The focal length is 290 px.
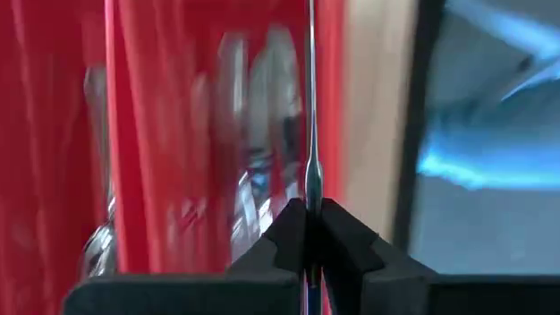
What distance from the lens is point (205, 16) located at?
20.3 cm

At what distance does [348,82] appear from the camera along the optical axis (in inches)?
8.83

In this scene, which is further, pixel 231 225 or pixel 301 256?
pixel 231 225

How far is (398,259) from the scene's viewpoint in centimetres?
6.1

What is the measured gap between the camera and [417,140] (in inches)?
8.89

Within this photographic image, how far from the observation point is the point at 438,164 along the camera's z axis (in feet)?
0.744

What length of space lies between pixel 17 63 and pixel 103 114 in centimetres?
6.6

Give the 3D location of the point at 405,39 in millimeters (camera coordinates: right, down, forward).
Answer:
(96, -90, 219)

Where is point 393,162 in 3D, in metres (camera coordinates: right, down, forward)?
(0.090, 0.004, 0.228)

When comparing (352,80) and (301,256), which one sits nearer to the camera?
(301,256)

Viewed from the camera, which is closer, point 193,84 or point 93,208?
point 193,84

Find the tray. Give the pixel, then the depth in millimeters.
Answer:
(256, 166), 219 millimeters

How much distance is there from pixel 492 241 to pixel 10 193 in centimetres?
38.5

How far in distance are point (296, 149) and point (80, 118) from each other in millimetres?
176

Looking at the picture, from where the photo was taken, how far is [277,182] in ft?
0.719

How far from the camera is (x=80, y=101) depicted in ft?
0.763

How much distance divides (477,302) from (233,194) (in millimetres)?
196

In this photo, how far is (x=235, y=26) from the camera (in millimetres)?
207
